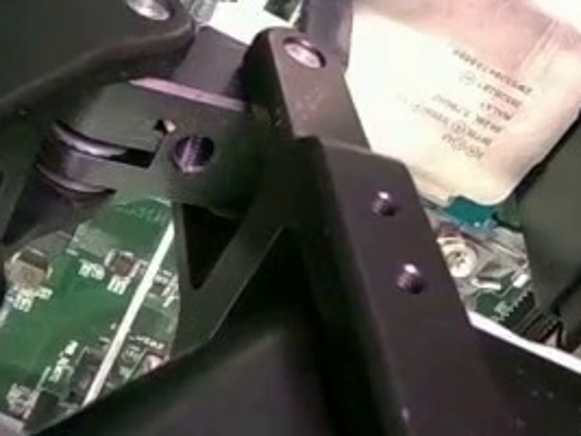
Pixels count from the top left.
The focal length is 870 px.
(1) I'd like the distance from the camera to the cpu at <486, 51>.
Solution: Close to 13.9 cm.
(2) what depth is pixel <131, 397> at
Solution: Maybe 6.9 cm.
(3) Give the 3D distance separating pixel <11, 432> and the cpu at <486, 51>.
Solution: About 9.7 cm.
(4) Between pixel <431, 367> and pixel <416, 35>, which is at greater depth?
Solution: Looks like pixel <416, 35>.
(5) Give me the depth of pixel <7, 369>.
Solution: Estimated at 21.8 cm.
(6) How far apart are pixel <431, 367> and pixel <416, 35> in real space, point to point?
Solution: ~8.1 cm
